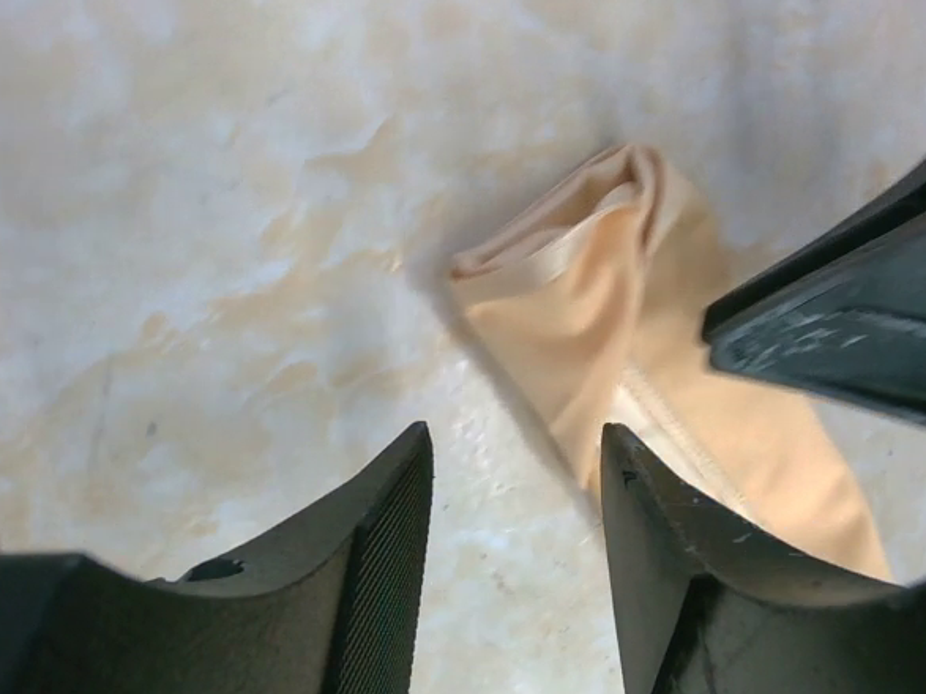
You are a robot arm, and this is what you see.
<question>Tool tip moves 20 mm along its heading. Still short of the cloth at pixel (582, 291) afterwards?</question>
<answer>Yes.</answer>
<question>Sideways, where's the cloth at pixel (582, 291) compared to the fingertips? No need to be exact.</question>
<answer>Right: 17 mm.</answer>
